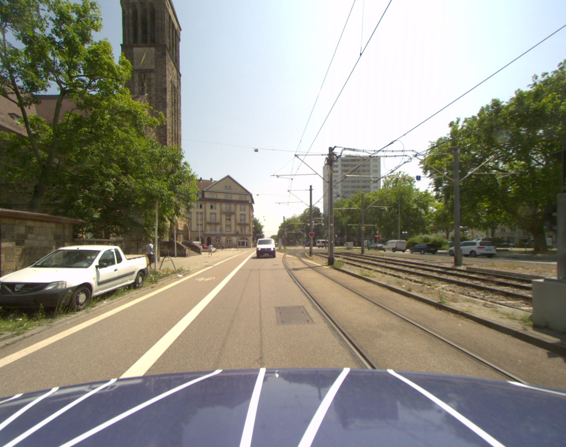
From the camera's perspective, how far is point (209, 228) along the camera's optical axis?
77.9m

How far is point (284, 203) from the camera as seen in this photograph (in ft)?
89.7

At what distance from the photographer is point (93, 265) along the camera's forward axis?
705cm

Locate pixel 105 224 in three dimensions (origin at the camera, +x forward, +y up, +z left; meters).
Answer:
(14.53, -0.08, 11.08)

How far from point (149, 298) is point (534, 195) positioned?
3653cm

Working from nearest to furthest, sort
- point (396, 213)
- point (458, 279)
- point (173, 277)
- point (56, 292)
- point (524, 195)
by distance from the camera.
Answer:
point (56, 292) → point (173, 277) → point (458, 279) → point (524, 195) → point (396, 213)

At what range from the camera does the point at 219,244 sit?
73.1 m

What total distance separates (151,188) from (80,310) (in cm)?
593

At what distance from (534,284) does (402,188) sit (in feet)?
214

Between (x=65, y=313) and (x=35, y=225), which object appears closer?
(x=65, y=313)

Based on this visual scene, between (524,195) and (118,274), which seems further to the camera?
(524,195)

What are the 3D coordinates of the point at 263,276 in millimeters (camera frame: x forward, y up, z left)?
(11744, -2551, 989)

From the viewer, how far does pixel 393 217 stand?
235 feet

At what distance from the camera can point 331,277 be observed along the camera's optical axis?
1108 centimetres

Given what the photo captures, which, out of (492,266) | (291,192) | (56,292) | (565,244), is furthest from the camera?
(291,192)

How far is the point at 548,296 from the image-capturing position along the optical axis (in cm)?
396

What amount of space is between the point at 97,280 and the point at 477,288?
516 inches

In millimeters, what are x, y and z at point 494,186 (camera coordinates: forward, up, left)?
(31111, 4069, -23938)

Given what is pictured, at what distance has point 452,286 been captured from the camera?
34.0ft

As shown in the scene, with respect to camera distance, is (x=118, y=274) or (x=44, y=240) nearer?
(x=118, y=274)

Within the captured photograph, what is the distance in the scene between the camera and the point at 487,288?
1011cm

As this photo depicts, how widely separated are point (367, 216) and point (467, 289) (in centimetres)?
6406

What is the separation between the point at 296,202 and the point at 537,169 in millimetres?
25639
